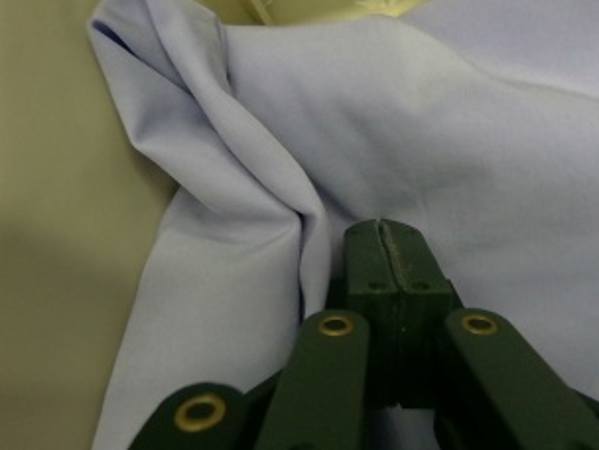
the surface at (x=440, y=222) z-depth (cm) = 10.3
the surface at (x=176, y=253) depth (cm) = 9.9
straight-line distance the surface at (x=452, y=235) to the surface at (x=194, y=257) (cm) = 6.2
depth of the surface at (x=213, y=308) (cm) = 9.4
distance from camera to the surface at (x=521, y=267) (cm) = 9.9
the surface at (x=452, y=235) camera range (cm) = 10.3
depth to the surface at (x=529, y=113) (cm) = 8.9
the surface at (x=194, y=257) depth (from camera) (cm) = 9.8
